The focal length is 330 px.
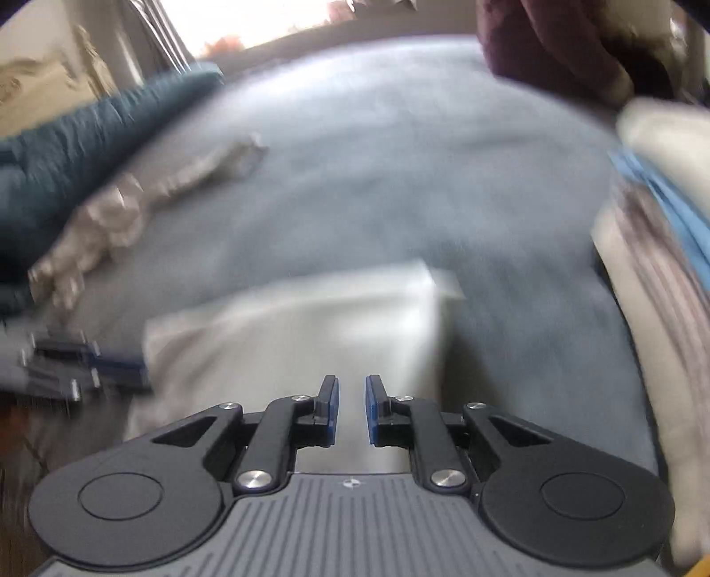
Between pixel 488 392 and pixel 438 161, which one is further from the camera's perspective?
pixel 438 161

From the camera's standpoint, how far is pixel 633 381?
181 millimetres

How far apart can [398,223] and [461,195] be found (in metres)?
0.08

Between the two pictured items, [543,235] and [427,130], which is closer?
[543,235]

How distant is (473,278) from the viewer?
270 mm

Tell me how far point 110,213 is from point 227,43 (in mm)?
1666

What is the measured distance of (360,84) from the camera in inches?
26.26

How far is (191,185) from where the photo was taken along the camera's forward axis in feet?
1.77

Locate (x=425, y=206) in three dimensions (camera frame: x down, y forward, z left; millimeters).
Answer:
(-106, 340, -77)

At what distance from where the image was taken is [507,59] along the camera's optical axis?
44.4 cm

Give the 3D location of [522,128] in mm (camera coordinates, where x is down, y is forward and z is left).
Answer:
(-260, 394, -248)

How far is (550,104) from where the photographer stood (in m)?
0.43

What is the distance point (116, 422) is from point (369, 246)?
0.33m

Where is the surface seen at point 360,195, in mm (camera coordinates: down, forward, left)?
(-131, 382, -9)

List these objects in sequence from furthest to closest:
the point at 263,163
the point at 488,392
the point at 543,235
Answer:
the point at 263,163 → the point at 543,235 → the point at 488,392

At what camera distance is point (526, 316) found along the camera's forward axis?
0.24m

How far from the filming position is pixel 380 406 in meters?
0.10

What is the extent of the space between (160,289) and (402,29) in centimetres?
177.3

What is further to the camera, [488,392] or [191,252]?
[191,252]

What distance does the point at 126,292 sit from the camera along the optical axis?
15.97 inches

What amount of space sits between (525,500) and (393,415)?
0.168 ft

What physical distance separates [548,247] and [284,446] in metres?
0.29

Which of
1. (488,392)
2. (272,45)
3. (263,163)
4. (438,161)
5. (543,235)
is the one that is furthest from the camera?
(272,45)
